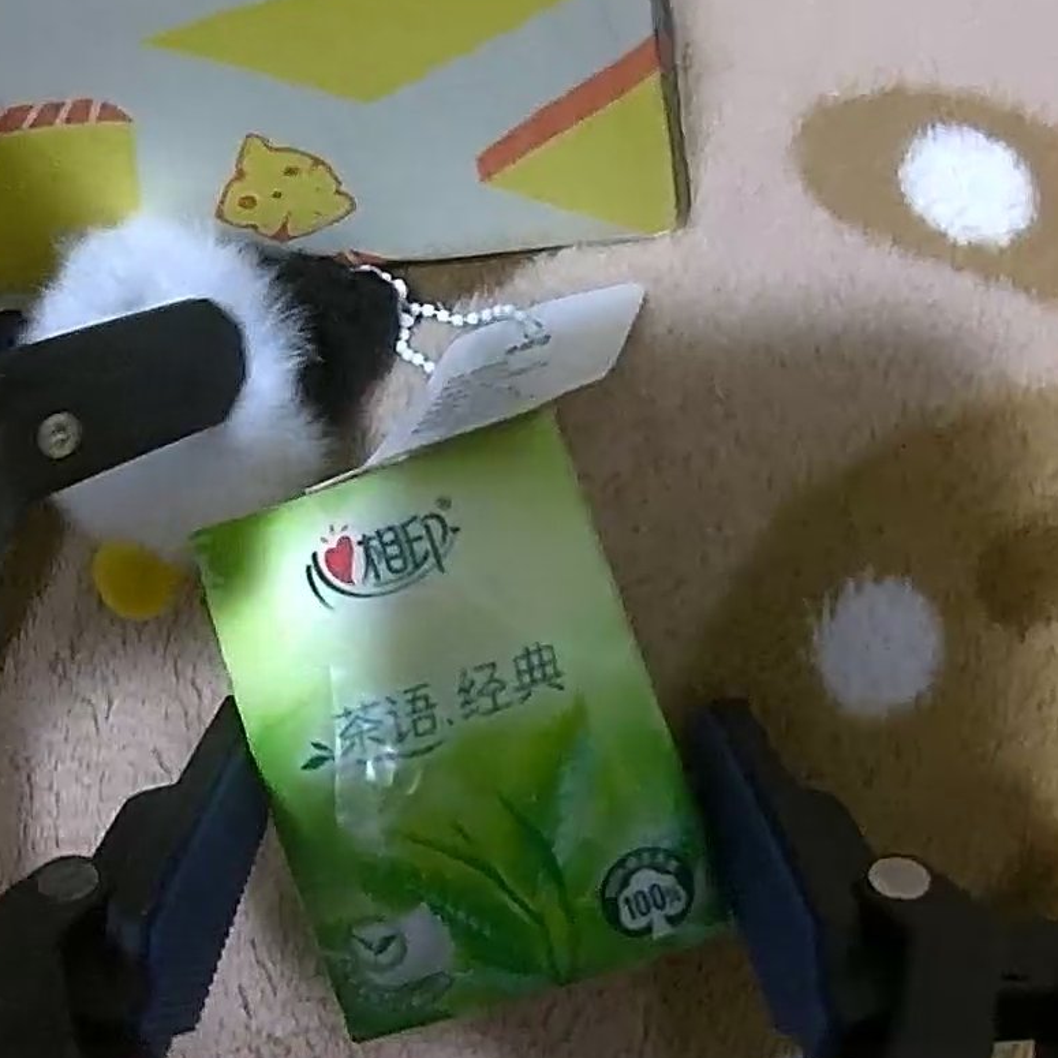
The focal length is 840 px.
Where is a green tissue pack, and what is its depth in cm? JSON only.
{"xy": [474, 726], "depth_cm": 9.9}
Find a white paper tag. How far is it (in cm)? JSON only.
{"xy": [515, 378], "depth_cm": 12.8}
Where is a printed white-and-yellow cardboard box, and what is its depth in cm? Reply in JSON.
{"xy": [269, 3], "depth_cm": 8.8}
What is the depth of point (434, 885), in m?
0.095
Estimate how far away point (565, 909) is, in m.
0.094
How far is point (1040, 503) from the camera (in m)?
0.112
